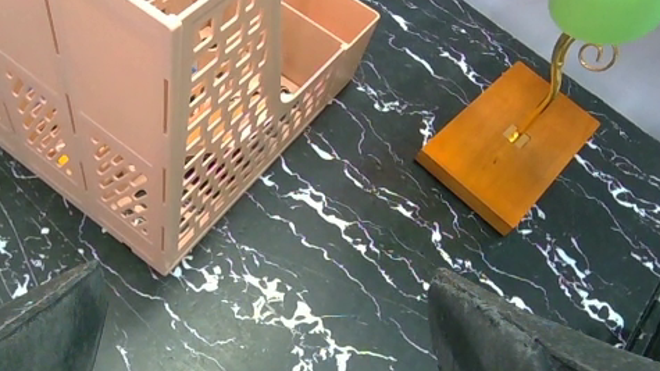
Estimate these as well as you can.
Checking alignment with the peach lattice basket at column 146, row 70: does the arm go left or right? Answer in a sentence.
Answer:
To reach the peach lattice basket at column 146, row 70, the hand has to go left.
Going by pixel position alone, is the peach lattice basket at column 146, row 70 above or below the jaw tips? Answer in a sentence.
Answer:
In the shot, the peach lattice basket at column 146, row 70 is above the jaw tips.
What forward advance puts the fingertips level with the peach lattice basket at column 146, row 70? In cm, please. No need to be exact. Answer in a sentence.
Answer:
In the gripper's forward direction, the gap from the tips to the peach lattice basket at column 146, row 70 measures 14 cm.
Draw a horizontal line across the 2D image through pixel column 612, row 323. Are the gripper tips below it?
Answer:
No.
